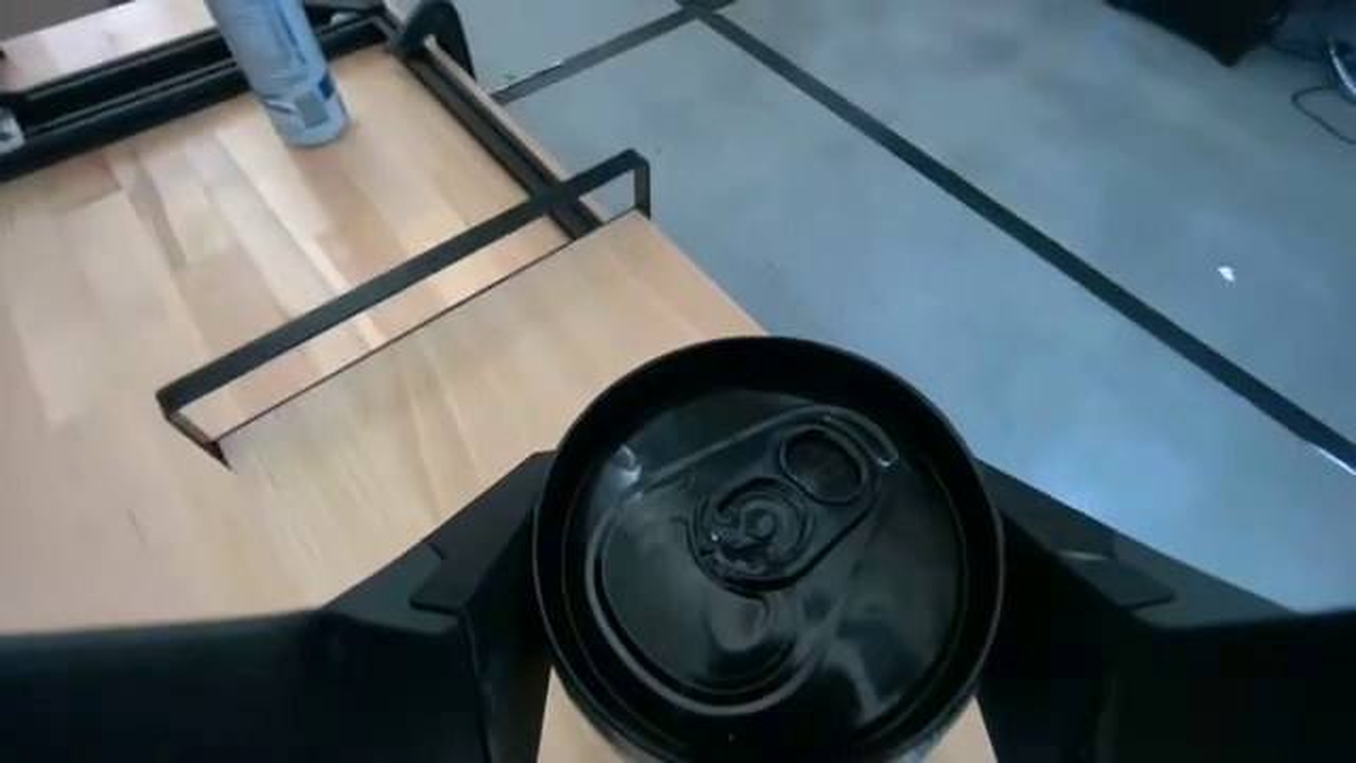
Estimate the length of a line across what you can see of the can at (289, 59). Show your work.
Actual span: about 5.6 cm
Edge pixels: (249, 80), (319, 45)
Span in the image = sqrt((319 - 249)^2 + (80 - 45)^2) = 78 px
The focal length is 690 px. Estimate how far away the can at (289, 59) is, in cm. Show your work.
Distance = focal length * actual span / span in the image = 690 * 5.6 / 78 = 49.5 cm
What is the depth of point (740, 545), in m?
0.082
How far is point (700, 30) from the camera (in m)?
2.034
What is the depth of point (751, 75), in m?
1.928
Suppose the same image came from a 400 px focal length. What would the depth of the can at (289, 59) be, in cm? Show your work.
Distance = focal length * actual span / span in the image = 400 * 5.6 / 78 = 28.7 cm
